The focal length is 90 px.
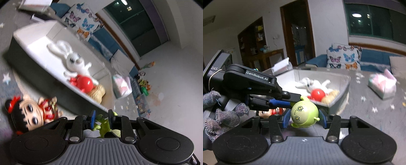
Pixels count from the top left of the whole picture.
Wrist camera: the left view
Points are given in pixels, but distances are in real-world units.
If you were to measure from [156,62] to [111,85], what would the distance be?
2743 millimetres

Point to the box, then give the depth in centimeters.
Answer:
[38, 81], 14.6 centimeters

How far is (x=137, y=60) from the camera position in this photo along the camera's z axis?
113.70 inches

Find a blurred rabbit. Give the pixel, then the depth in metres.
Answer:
(74, 63), 0.251 metres

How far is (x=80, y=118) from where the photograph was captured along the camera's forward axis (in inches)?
3.75

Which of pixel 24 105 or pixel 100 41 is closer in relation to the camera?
pixel 24 105

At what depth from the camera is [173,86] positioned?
1.80 meters

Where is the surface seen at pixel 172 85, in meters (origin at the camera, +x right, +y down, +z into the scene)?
(1.691, -0.100, 1.824)

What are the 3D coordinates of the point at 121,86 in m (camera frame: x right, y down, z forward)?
(0.093, -0.014, 0.461)

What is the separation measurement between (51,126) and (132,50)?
2.95 m

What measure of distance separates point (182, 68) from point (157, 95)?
3.470 feet

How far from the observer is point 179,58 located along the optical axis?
1890 mm

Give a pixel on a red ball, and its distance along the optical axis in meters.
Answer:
[84,84], 0.238 meters

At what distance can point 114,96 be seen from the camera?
1.527 feet

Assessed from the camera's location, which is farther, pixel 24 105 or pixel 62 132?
pixel 24 105

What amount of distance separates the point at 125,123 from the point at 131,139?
0.03 meters

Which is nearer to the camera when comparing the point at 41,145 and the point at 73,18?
the point at 41,145

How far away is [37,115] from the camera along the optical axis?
0.10 metres

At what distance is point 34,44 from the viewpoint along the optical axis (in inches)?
7.55

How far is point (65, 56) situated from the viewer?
0.26 meters
